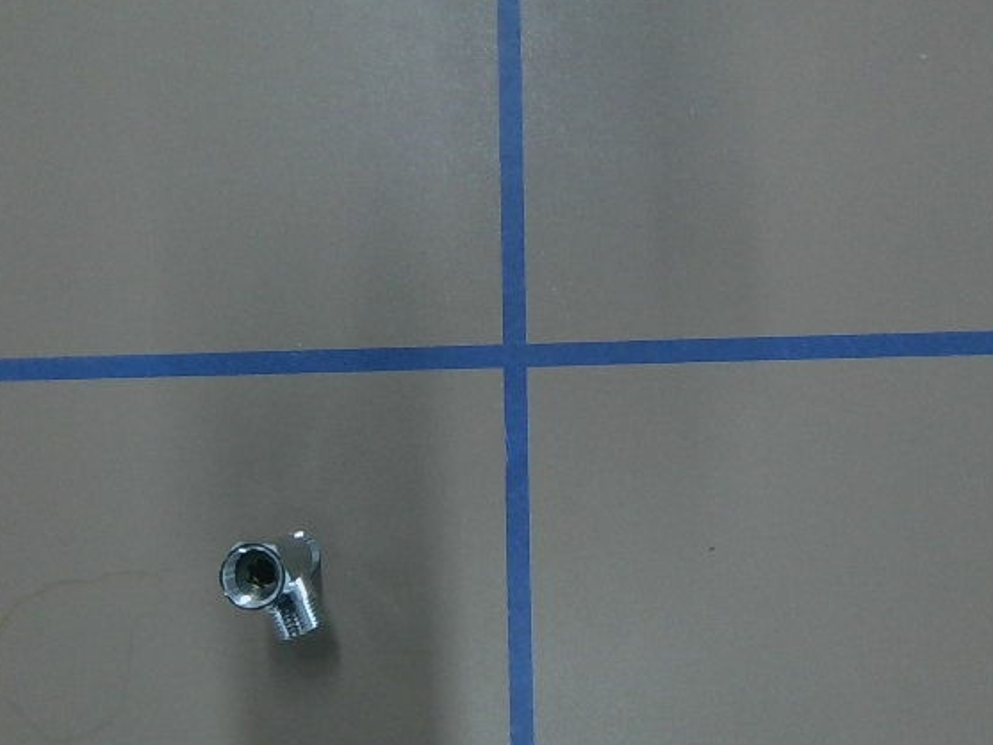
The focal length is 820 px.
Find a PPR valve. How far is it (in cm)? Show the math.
Location: (264, 574)
Opposite edges: (223, 589), (314, 585)
Apparent span = sqrt((314 - 223)^2 + (589 - 585)^2) = 91 px
True span: about 3.6 cm
Depth = focal length * true span / apparent span = 820 * 3.6 / 91 = 32.4 cm
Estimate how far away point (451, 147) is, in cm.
35.6
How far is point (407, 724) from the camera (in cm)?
35.2
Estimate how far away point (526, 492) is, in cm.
35.2
